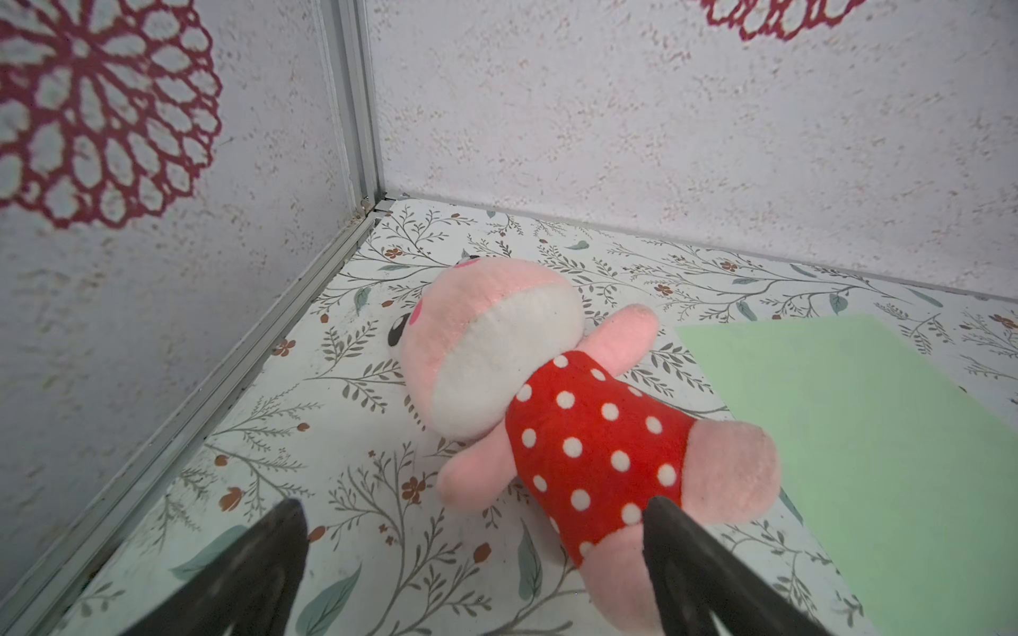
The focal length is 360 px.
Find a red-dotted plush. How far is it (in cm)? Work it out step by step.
Position in the image: (595, 438)
Endpoints: (528, 486), (660, 402)
Size in pixels = sqrt((660 - 528)**2 + (486 - 402)**2) = 156 px
True size ~ 7.3 cm
Depth = focal length * true size / size in pixels = 360 * 7.3 / 156 = 16.8 cm
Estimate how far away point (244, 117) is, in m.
0.286
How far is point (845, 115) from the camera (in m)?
0.333
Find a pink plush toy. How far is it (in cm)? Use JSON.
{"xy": [510, 382], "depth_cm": 17.6}
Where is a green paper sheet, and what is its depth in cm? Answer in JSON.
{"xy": [899, 460], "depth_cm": 22.7}
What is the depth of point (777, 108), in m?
0.341
